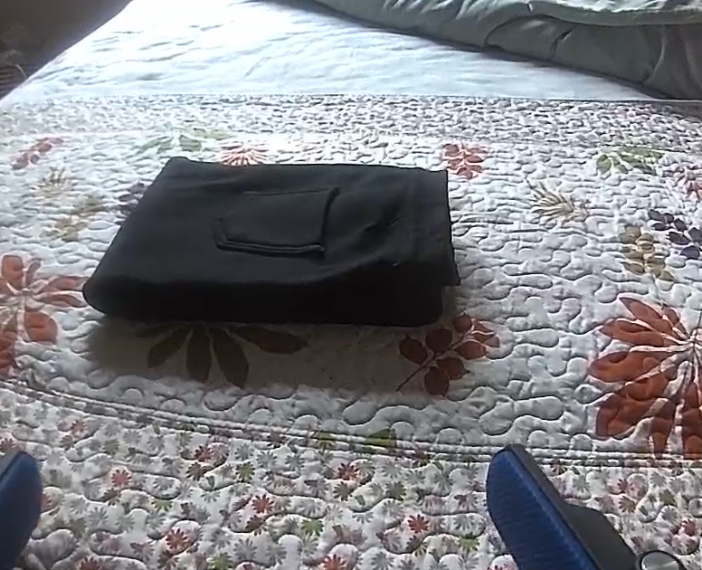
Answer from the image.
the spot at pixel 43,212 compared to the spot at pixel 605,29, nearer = the spot at pixel 43,212
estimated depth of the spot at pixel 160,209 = 0.513 m
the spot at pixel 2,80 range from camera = 1.937 m
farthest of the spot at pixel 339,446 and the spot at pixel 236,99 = the spot at pixel 236,99
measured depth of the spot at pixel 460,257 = 0.514 m
